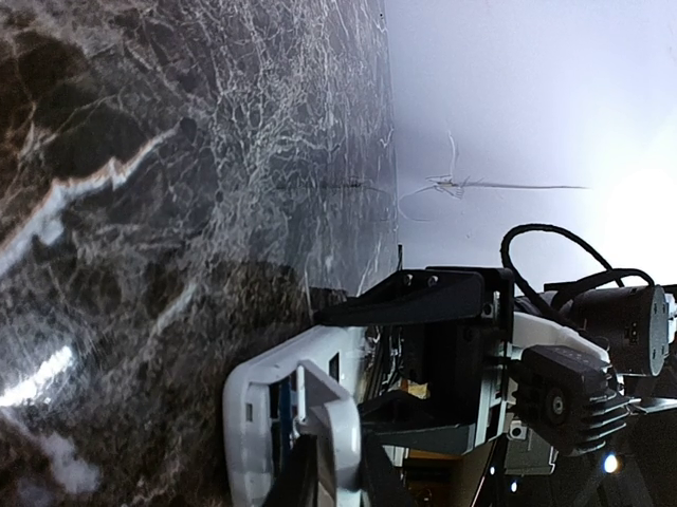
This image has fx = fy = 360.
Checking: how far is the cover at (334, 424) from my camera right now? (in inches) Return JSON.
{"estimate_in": 2.9}

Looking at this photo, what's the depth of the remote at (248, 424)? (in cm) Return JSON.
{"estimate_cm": 8.6}

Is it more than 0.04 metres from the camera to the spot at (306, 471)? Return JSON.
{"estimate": true}

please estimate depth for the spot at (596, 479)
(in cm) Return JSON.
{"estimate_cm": 221.6}

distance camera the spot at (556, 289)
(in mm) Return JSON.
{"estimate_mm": 240}

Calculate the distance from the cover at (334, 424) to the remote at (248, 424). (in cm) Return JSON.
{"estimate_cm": 2.6}

